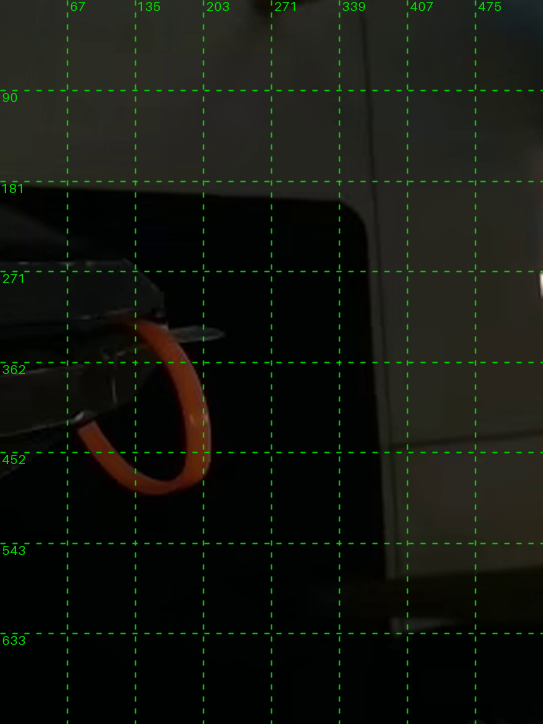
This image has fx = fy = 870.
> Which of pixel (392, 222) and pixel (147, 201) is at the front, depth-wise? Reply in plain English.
Pretty sure it's pixel (147, 201).
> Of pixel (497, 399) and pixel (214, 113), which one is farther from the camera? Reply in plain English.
Probably pixel (497, 399).
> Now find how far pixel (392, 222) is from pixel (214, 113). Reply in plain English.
I'd say 23.8 centimeters.
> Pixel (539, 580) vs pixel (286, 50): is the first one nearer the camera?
yes
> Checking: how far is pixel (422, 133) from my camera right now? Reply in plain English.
Roughly 100.0 centimeters.
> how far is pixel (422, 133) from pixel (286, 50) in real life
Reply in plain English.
Close to 19.4 centimeters.
